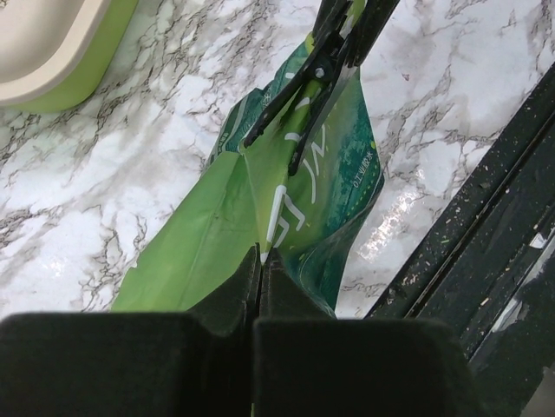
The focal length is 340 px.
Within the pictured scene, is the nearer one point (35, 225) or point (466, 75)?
point (35, 225)

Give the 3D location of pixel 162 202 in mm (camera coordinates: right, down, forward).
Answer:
(-107, -9, 310)

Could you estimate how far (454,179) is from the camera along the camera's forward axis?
1.071ft

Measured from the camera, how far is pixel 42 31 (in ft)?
0.750

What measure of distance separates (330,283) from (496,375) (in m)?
0.198

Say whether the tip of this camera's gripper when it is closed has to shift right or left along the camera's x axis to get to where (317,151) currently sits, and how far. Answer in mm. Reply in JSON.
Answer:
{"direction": "right", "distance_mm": 25}

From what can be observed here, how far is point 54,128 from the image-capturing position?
314 mm

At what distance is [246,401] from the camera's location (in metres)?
0.069

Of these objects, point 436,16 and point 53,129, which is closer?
point 53,129

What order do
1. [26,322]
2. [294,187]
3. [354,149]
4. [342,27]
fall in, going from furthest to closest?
1. [354,149]
2. [294,187]
3. [342,27]
4. [26,322]

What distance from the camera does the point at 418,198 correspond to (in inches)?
12.69

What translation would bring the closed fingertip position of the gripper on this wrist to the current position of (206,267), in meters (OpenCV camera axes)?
(-0.028, 0.007, 0.009)

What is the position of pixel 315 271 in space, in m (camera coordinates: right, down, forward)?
(0.022, 0.037, 0.214)

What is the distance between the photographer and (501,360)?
11.99 inches

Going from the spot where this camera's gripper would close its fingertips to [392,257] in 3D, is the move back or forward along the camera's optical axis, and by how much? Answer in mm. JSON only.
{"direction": "forward", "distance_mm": 165}

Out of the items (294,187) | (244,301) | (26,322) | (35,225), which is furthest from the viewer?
(35,225)

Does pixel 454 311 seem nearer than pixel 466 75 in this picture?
Yes

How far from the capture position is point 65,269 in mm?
299

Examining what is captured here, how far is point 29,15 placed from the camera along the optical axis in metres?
0.224

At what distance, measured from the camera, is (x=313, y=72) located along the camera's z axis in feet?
0.443

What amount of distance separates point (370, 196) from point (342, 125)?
51 millimetres

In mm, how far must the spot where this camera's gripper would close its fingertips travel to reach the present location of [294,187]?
32

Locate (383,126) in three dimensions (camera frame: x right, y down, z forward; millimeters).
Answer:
(101, -84, 329)

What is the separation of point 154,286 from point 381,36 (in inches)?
12.62

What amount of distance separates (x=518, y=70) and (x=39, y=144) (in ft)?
1.559

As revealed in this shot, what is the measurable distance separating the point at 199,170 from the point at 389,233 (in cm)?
18.6

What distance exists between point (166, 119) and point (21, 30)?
121 millimetres
